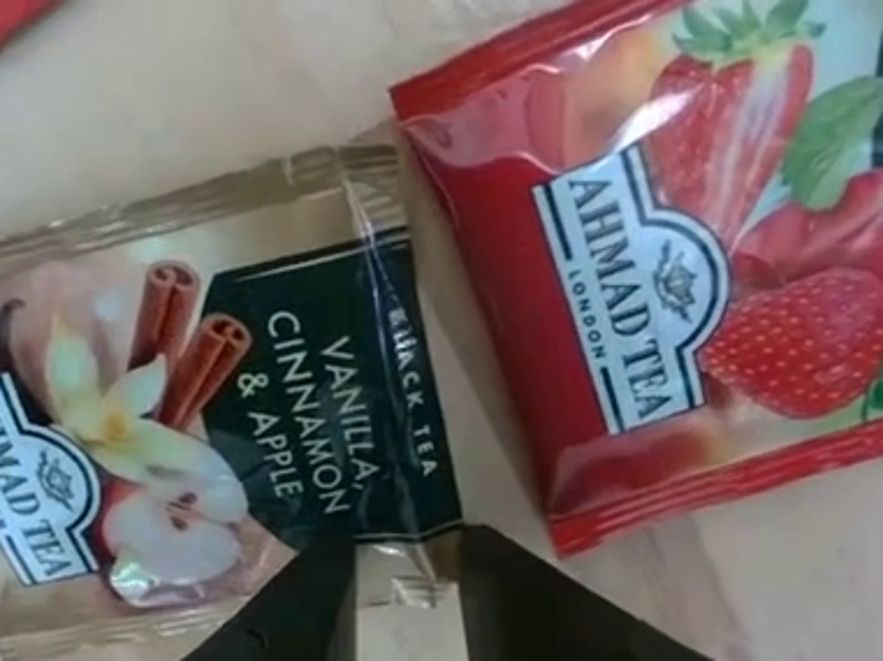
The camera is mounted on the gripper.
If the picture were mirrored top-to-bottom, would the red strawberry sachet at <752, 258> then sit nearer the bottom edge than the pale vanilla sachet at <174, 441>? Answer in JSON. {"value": "yes"}
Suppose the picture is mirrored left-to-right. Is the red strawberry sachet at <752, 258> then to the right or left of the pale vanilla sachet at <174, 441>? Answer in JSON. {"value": "left"}
